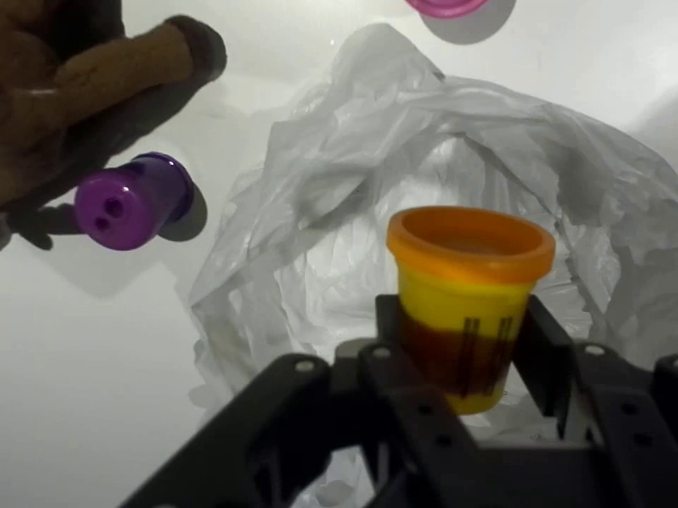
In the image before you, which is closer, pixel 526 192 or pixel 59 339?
pixel 526 192

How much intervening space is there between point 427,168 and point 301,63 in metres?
0.094

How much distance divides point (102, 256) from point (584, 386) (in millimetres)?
341

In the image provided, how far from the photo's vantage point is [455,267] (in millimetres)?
131

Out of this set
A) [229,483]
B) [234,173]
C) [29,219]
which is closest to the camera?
[229,483]

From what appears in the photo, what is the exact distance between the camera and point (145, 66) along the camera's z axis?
0.870 feet

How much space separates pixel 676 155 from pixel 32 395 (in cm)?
49.1

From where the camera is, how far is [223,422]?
0.329 feet

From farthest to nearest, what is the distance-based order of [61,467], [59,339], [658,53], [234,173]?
[61,467] > [59,339] > [234,173] > [658,53]

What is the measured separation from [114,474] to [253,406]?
421 millimetres

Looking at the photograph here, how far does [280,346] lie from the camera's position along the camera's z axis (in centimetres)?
29.6

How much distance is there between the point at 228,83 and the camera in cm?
30.7

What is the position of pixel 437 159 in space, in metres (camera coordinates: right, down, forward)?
(0.053, -0.051, 0.276)

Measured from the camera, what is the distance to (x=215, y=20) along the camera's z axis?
295 millimetres

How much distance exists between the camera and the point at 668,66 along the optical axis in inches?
10.40

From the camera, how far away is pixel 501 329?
0.140 meters

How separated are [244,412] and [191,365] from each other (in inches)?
12.21

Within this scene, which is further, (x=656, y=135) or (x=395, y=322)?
(x=656, y=135)

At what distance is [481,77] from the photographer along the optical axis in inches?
11.11

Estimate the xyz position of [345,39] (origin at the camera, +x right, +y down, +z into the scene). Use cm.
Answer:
(0.4, -11.9, 28.7)

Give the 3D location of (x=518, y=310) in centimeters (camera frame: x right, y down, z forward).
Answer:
(4.9, 1.6, 14.0)

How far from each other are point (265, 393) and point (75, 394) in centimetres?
38.0
